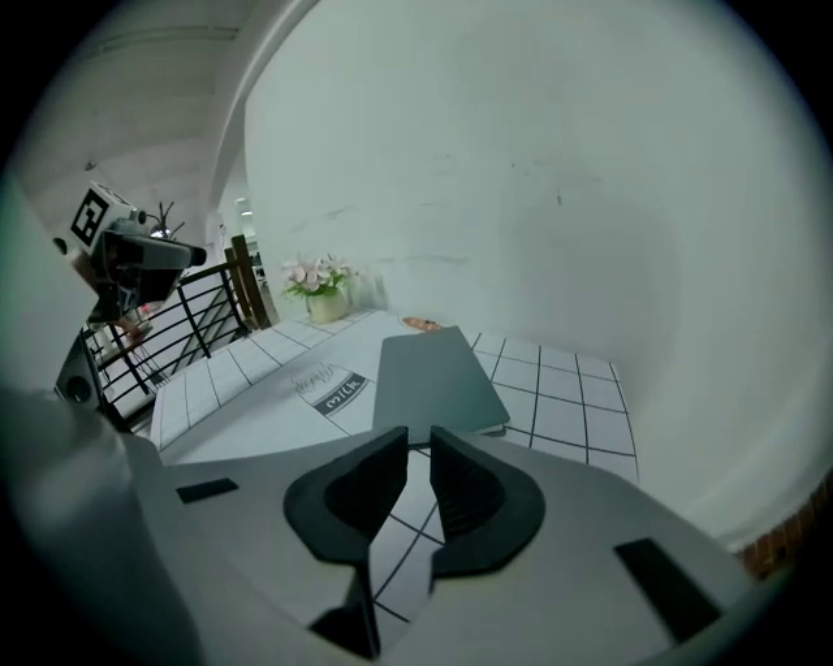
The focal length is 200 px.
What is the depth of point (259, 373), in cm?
32.2
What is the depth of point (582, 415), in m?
0.203
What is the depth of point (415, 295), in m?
0.492
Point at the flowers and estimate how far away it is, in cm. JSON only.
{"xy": [315, 277], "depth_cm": 42.4}
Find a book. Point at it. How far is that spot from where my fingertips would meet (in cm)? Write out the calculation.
Where the fingertips would meet: pixel (407, 423), depth ≈ 10.7 cm
Book: pixel (432, 380), depth ≈ 28.7 cm
Forward = object depth - fingertip depth = 28.7 - 10.7 = 18.0 cm
Right of the fingertips ≈ 2.7 cm
Down from the fingertips ≈ 2.1 cm
Distance = √(forward² + right² + down²) = √(18.0² + 2.7² + 2.1²) = 18.3 cm
